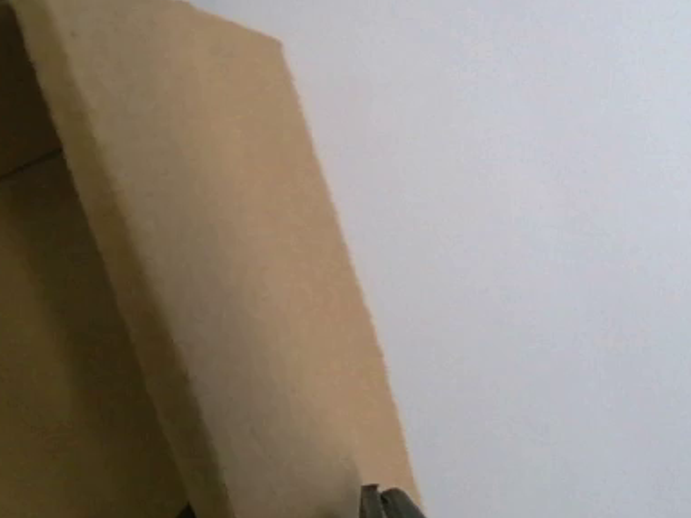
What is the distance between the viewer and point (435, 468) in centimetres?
59.8

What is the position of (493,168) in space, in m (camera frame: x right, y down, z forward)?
(0.107, -0.065, 0.524)

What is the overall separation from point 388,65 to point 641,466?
1.171ft

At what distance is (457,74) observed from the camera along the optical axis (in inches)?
20.29

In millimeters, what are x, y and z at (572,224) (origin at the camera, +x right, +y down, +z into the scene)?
(161, -24, 518)

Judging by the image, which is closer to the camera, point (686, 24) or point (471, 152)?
point (686, 24)

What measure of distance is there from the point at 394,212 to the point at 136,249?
1.617 feet

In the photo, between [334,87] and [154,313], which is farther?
[334,87]

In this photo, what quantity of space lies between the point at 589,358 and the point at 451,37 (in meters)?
0.256

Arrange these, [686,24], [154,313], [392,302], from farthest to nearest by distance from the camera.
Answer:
[392,302] → [686,24] → [154,313]

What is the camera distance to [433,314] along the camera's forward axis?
564 millimetres

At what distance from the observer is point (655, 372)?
0.527 m

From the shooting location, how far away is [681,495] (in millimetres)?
544

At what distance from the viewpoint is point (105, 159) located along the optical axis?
6.4cm

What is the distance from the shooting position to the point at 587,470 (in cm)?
56.0

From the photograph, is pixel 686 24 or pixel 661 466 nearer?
pixel 686 24

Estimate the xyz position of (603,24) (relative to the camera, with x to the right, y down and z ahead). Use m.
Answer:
(0.169, -0.155, 0.481)

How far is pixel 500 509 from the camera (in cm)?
59.0

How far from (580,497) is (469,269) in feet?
0.666

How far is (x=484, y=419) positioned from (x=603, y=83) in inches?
10.56

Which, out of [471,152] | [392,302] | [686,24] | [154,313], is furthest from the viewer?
[392,302]

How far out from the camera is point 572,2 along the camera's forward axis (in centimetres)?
48.3

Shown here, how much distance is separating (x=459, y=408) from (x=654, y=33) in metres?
0.307
